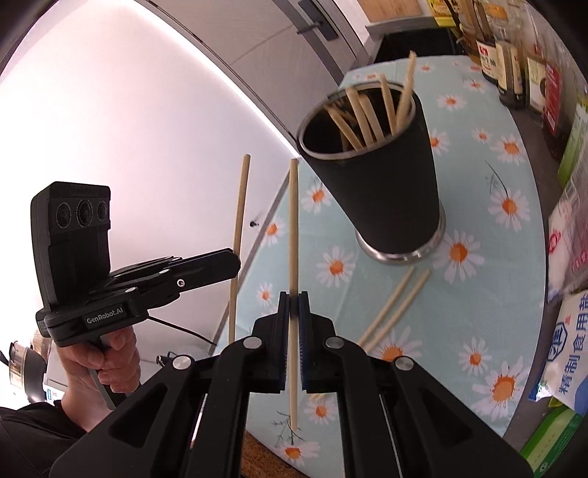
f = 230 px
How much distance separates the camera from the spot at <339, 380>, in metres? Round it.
0.07
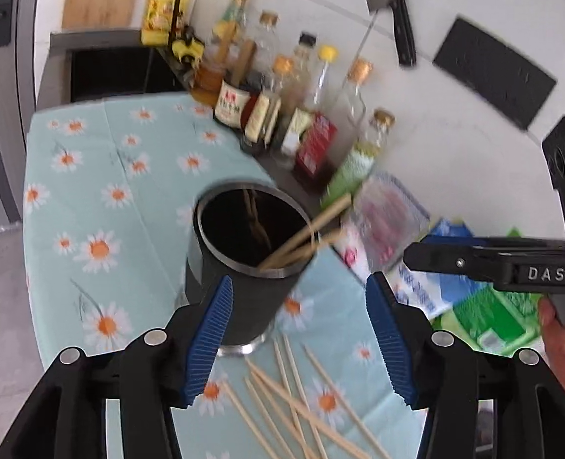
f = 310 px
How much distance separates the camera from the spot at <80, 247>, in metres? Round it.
0.34
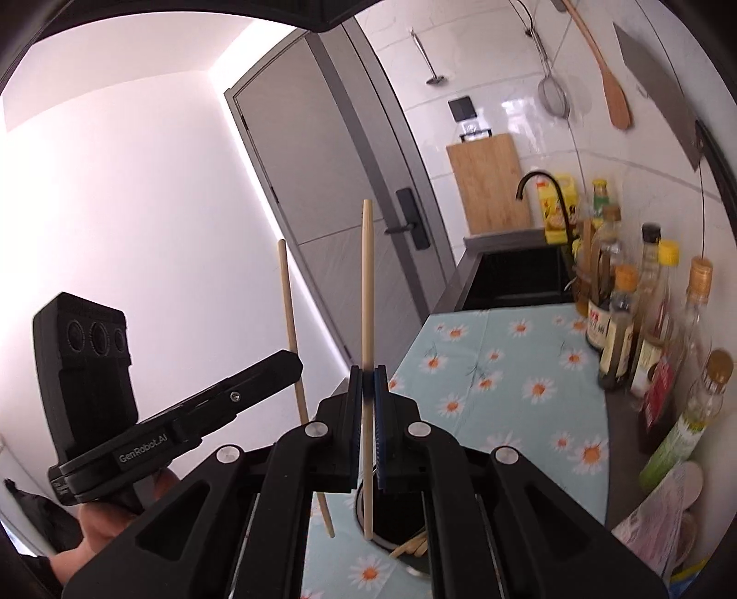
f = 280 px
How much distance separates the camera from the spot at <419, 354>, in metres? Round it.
0.62
